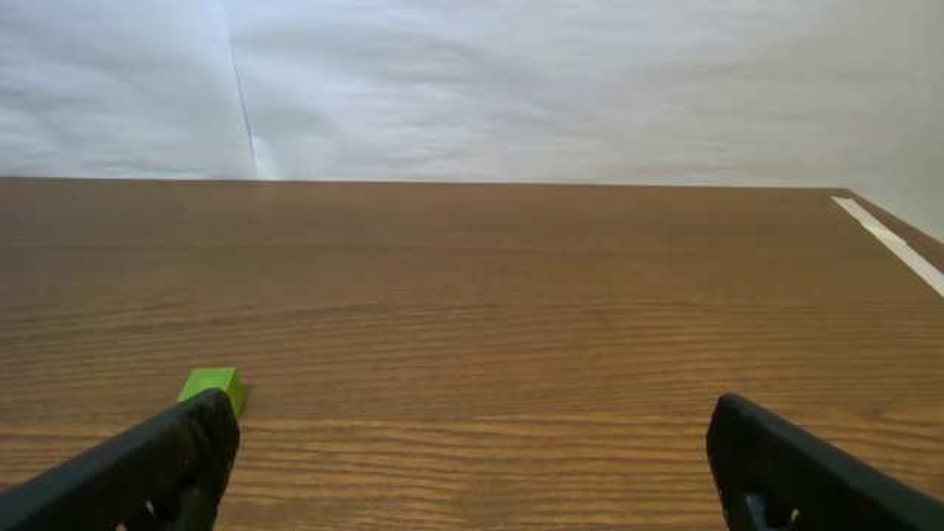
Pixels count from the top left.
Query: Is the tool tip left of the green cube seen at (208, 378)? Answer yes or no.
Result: no
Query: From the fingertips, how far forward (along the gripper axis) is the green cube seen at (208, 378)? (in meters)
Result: 0.159
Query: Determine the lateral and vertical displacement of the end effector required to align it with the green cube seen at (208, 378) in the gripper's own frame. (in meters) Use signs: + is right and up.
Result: [-0.169, -0.130]
